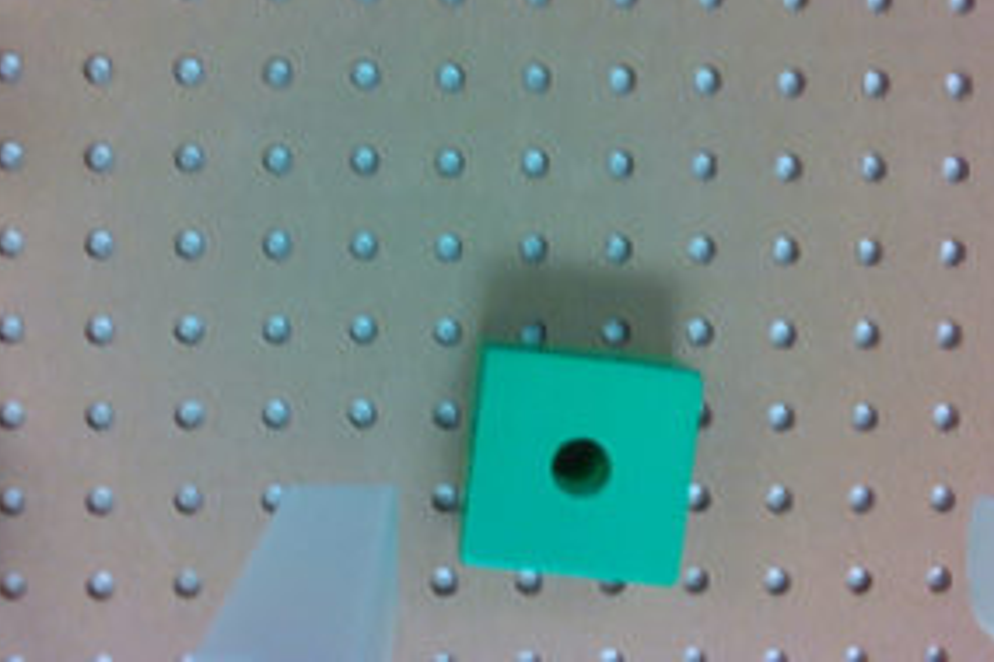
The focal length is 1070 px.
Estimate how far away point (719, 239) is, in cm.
32.1
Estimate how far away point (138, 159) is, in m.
0.31
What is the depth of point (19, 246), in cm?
31.0
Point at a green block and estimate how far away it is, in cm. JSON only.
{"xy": [582, 436], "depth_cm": 29.0}
